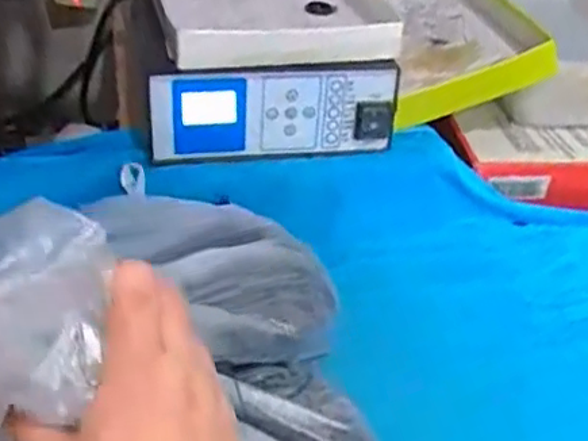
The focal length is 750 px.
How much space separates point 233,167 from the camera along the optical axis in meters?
0.667

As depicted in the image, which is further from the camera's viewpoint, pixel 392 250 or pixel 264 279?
pixel 392 250

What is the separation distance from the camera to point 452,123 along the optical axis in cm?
74.8

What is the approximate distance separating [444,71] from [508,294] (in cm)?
30.1

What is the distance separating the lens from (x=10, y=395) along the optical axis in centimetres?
29.5

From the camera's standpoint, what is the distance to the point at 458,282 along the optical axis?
1.937 ft

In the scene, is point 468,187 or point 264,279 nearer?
point 264,279

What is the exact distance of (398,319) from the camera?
1.902 feet

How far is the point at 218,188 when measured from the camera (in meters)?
0.669

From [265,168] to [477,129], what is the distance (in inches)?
10.09

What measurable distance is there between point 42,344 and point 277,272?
15.5 centimetres

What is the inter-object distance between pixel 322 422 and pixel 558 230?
1.227 feet

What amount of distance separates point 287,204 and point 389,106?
12.5 cm

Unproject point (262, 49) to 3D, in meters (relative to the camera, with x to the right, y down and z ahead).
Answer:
(-0.025, -0.137, 0.607)

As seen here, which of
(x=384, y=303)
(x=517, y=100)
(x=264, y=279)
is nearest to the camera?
(x=264, y=279)

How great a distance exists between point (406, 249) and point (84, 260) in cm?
36.8

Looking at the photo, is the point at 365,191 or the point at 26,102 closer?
the point at 365,191

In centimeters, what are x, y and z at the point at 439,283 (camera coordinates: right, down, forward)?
(11.5, 5.0, 59.3)

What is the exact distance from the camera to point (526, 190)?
75.4cm

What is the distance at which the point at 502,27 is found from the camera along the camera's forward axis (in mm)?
816

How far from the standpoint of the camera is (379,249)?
0.619 meters

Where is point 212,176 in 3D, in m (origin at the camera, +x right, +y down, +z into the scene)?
(-0.071, -0.039, 0.664)

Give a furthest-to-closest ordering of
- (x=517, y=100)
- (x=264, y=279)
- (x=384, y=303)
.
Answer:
(x=517, y=100)
(x=384, y=303)
(x=264, y=279)
